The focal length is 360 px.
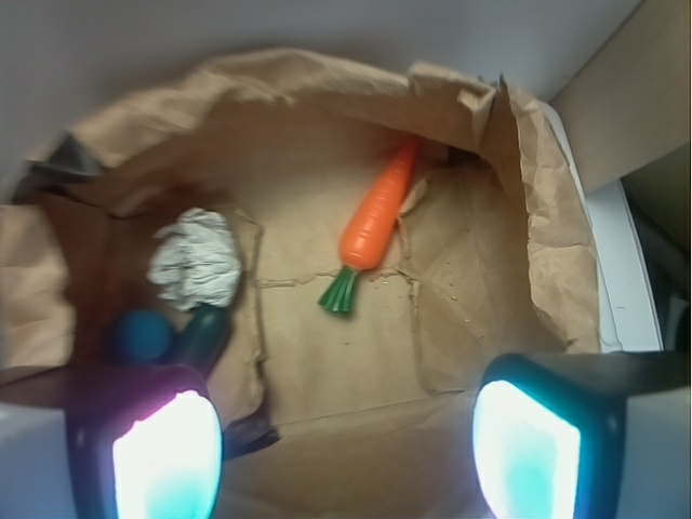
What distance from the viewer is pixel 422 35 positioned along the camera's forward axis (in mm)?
180

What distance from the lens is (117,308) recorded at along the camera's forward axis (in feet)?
0.736

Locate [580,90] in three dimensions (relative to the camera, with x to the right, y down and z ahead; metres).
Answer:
(0.167, -0.116, 0.222)

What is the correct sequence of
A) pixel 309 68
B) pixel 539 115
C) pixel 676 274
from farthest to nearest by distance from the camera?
pixel 676 274
pixel 309 68
pixel 539 115

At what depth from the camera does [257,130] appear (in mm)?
216

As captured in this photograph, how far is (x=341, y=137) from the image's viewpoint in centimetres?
23.4

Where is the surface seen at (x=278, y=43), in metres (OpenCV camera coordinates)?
(-0.025, -0.110, 0.173)

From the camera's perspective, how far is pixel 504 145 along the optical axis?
0.497 ft

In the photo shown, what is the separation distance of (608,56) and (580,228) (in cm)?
14.1

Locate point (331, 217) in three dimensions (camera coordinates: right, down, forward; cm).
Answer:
(0.2, -3.2, 24.7)

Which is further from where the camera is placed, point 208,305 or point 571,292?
point 208,305

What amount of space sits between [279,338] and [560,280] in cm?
16.4

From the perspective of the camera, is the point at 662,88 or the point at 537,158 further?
the point at 662,88

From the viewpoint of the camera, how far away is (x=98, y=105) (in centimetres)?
19.1

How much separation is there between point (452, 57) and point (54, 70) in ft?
0.698

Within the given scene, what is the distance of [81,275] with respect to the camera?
0.192 metres

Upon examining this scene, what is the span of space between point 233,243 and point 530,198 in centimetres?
16.5

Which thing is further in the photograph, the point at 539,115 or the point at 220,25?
the point at 220,25

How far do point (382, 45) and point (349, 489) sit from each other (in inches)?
9.16

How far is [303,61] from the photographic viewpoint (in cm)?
15.6

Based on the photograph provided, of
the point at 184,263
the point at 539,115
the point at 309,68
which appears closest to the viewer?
the point at 539,115

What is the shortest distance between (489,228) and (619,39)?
0.132 metres

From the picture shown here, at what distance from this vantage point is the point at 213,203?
0.810 ft
